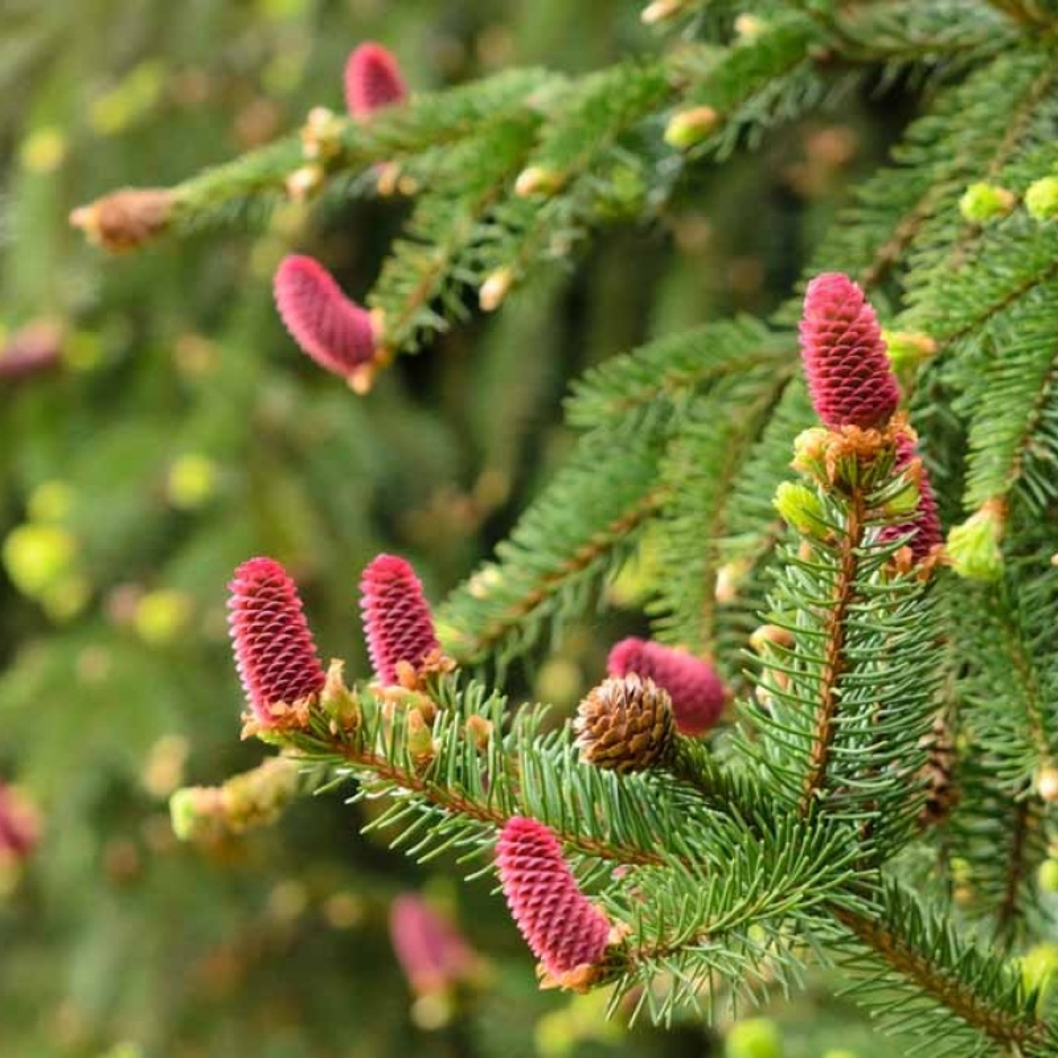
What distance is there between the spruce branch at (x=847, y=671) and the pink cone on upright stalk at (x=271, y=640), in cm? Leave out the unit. 14.4
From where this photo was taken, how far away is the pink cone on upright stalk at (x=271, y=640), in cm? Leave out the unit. 54.7
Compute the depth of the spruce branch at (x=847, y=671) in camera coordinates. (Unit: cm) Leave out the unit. 56.0
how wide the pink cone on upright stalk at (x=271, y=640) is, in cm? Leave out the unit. 2.0
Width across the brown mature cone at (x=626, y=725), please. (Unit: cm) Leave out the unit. 2.5
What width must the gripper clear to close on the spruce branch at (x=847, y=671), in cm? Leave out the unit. 4.4
